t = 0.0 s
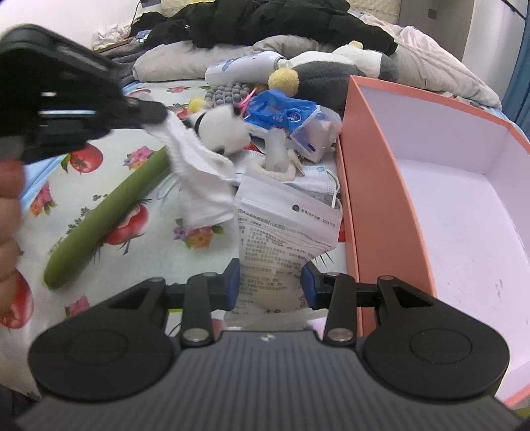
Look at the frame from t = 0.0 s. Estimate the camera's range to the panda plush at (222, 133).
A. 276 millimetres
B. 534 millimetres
A
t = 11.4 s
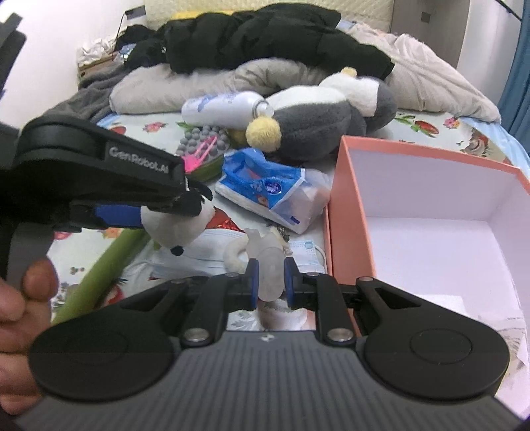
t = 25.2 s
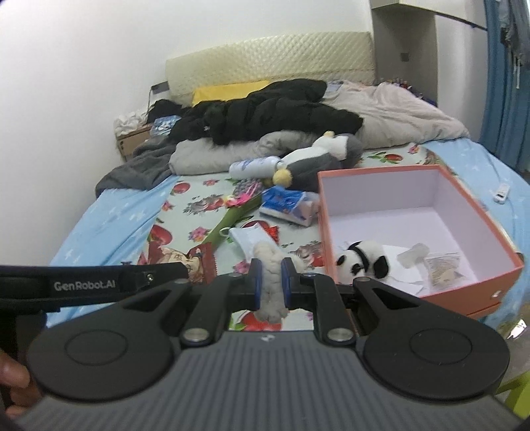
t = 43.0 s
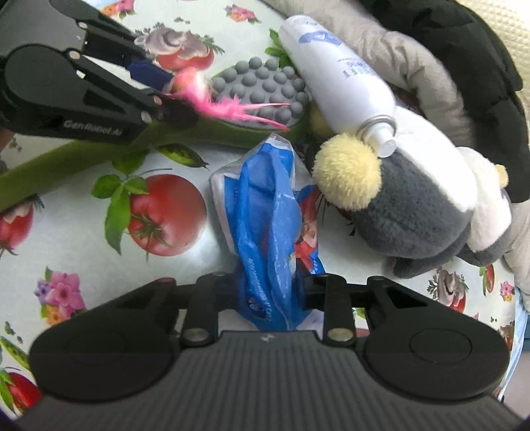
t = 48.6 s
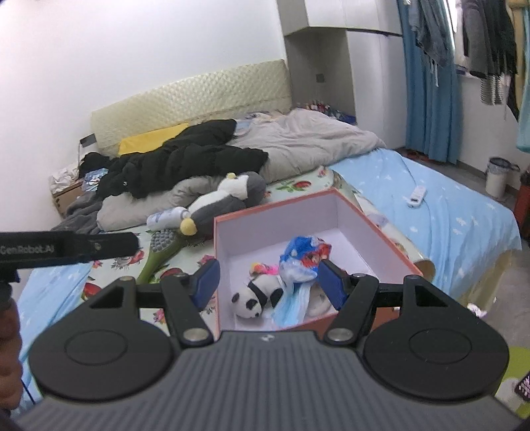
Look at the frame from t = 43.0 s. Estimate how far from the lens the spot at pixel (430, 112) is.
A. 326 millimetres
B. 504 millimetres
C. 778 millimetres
A
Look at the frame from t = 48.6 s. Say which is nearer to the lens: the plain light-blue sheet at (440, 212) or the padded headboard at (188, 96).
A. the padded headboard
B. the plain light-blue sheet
B
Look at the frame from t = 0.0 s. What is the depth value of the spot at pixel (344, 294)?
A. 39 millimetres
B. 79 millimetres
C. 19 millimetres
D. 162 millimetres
B
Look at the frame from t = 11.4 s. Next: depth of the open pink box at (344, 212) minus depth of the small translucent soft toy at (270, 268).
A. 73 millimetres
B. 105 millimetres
A
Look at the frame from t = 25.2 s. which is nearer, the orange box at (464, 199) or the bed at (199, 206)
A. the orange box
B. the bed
A
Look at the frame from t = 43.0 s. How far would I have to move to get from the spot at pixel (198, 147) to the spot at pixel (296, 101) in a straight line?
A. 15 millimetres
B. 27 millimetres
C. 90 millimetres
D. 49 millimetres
C
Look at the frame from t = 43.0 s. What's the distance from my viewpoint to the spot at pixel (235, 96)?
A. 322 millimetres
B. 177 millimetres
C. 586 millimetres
B
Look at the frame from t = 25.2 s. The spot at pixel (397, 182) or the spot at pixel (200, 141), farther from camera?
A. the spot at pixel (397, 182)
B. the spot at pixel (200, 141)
B
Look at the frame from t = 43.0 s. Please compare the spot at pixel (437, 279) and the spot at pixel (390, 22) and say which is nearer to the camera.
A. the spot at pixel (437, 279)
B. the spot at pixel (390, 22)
A
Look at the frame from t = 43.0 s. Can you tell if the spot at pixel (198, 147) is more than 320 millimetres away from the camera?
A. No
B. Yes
A
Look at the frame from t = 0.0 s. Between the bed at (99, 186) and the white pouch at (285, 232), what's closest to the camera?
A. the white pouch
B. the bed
A
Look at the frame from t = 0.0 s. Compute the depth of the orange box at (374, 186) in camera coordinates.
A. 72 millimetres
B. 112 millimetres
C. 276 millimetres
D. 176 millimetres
D
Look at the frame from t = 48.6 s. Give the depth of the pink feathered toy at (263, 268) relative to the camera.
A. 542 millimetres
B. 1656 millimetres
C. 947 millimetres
A
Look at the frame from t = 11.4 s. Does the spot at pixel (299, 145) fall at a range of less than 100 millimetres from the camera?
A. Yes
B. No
B
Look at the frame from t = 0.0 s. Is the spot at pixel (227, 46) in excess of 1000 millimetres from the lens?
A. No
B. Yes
A
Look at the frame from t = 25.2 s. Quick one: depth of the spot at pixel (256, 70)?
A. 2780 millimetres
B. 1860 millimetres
B
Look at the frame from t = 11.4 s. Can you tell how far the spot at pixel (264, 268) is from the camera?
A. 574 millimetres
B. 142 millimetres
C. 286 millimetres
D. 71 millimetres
B
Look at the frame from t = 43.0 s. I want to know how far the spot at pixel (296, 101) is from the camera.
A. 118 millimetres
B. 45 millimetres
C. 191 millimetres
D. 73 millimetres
C
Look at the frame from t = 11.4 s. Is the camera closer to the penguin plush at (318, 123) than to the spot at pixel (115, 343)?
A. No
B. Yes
A
